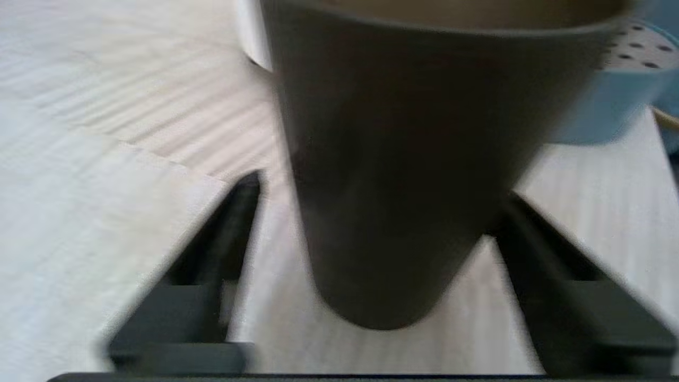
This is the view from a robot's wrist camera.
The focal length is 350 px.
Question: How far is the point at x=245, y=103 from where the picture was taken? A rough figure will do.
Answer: 29 centimetres.

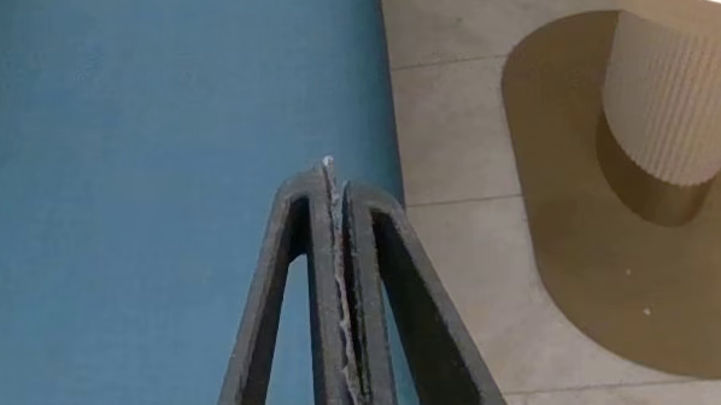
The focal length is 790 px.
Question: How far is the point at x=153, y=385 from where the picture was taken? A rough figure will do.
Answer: 64 centimetres.

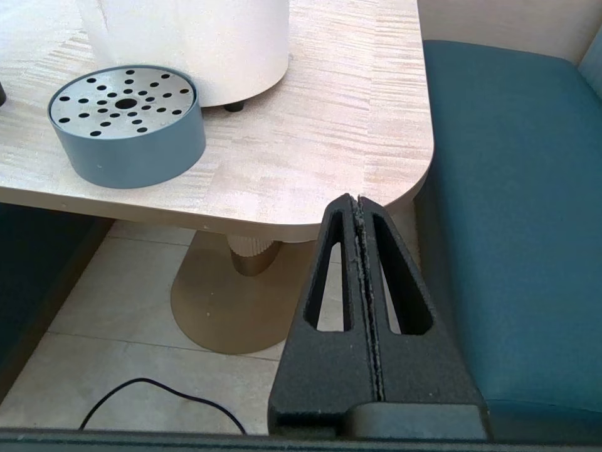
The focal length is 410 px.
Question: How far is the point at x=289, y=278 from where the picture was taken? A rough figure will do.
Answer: 107 centimetres.

